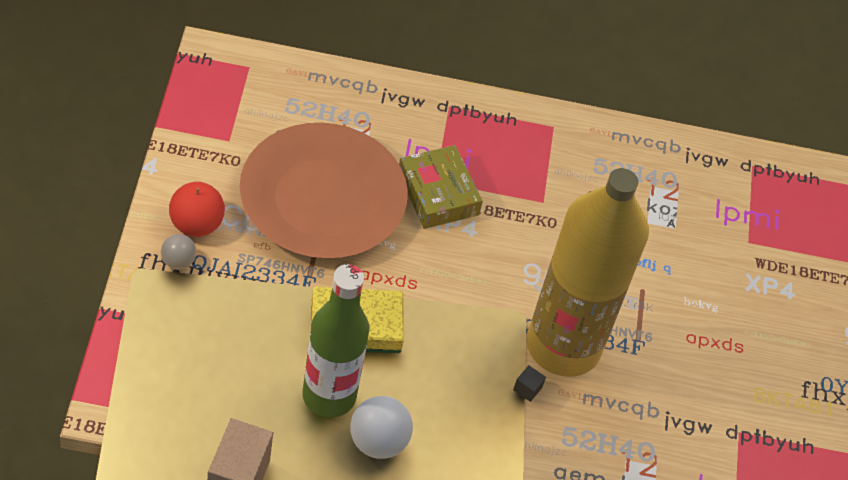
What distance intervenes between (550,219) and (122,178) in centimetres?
104.6

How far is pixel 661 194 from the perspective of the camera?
2.173 metres

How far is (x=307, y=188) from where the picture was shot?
2107 mm

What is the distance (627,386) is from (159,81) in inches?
52.71

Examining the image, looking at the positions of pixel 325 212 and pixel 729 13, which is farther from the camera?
pixel 729 13

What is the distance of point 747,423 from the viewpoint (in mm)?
2002

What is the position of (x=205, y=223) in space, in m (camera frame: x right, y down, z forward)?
(-0.246, -0.019, 2.015)

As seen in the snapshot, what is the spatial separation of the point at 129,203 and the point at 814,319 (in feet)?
4.134

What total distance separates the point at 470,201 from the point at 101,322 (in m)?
0.449

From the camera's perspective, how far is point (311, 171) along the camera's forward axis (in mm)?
2122

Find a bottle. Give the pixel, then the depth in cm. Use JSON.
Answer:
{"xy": [588, 277], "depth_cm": 184.8}

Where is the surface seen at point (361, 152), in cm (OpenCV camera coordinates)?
(-7.5, -10.5, 213.5)

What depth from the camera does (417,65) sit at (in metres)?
3.168

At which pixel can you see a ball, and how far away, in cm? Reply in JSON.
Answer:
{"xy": [381, 427], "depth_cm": 186.7}

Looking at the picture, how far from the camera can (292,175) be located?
6.938 feet

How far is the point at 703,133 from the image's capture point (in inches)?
88.10

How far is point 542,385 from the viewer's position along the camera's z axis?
6.509ft

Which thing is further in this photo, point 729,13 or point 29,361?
point 729,13

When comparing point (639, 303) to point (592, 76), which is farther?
point (592, 76)
